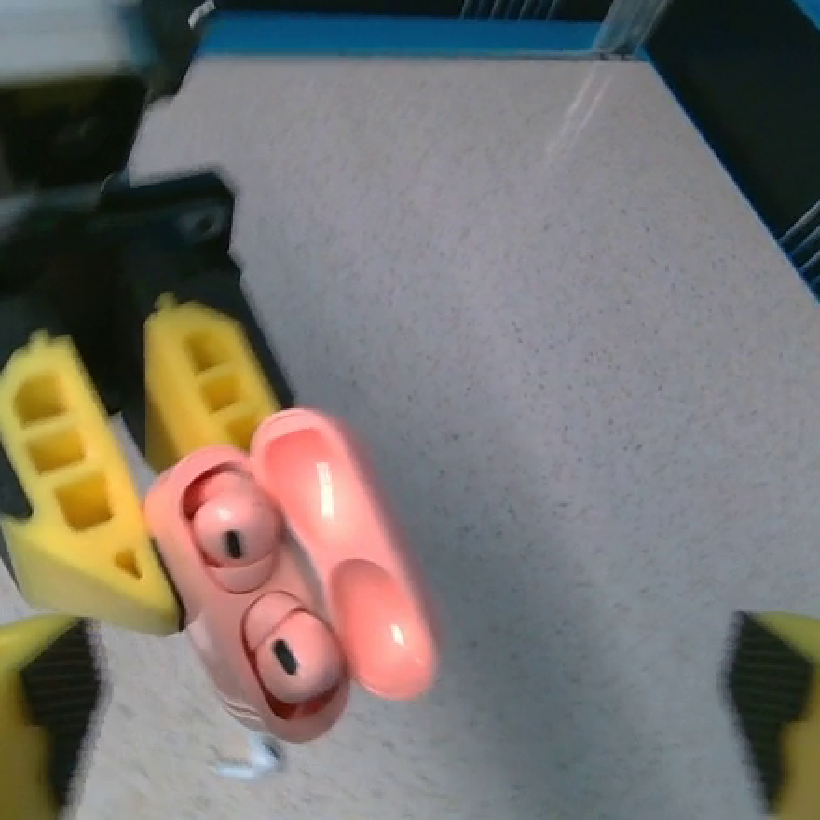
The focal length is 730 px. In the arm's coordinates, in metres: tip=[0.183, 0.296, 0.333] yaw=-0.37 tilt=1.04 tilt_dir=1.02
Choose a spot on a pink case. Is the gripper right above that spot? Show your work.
Pink case: at (343, 563)
Going straight down, the gripper lands at: (325, 711)
Gap right in the image ~ 0.000 m
Gap up in the image ~ 0.026 m
Image right, in the arm's axes = (cos(yaw), sin(yaw)) = (cos(-0.37), sin(-0.37)) = (0.932, -0.362)
Image up, in the arm's axes = (-sin(yaw), cos(yaw)) = (0.362, 0.932)
Move = gap right * image right + gap up * image up = 0.000 * (0.932, -0.362) + 0.026 * (0.362, 0.932) = (0.009, 0.024) m
Goal = tip + move = (0.183, 0.296) + (0.009, 0.024) = (0.192, 0.320) m
Length of the move = sqrt(0.009**2 + 0.024**2) = 0.026 m
Lined up (within 0.02 m)? 0.026 >= 0.02, so no
